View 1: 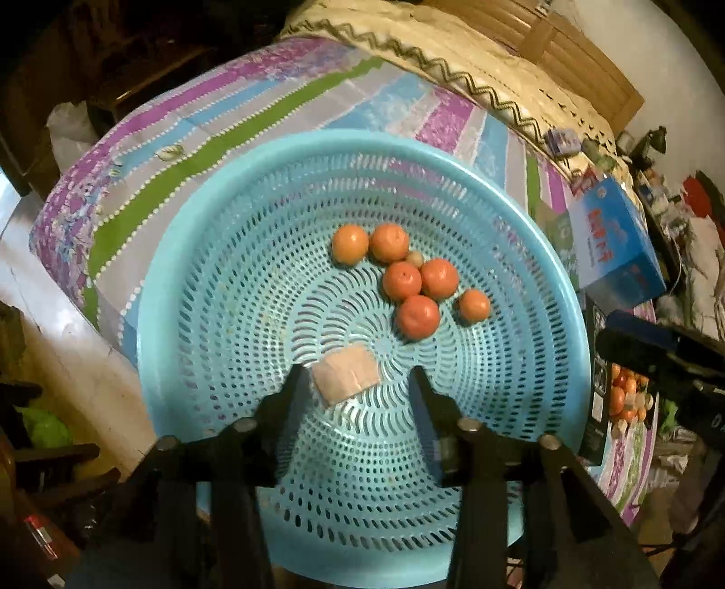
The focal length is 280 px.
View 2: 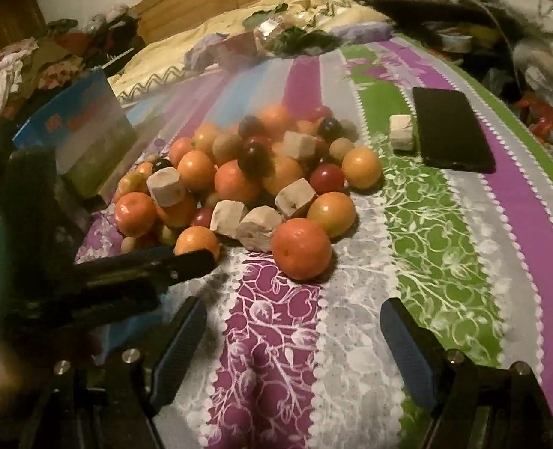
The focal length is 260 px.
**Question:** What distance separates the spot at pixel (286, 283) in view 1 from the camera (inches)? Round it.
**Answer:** 10

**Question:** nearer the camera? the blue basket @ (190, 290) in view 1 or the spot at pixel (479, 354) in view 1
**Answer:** blue basket @ (190, 290) in view 1

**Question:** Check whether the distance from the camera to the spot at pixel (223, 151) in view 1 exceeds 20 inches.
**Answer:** No.

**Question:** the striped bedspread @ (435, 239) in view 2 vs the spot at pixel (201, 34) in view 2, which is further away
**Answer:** spot at pixel (201, 34) in view 2

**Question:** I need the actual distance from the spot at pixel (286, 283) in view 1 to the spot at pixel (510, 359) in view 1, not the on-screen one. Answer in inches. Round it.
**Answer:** 10

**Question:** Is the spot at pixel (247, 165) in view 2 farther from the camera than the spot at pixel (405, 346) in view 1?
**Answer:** No.

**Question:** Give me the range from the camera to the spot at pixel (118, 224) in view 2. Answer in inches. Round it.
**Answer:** 9

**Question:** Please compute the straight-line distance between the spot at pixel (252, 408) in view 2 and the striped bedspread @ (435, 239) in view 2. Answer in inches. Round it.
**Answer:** 6

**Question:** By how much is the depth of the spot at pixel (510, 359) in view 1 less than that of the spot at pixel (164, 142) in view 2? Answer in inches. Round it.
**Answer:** 6

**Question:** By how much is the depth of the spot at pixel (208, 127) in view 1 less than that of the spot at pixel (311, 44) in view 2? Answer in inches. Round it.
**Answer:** 9

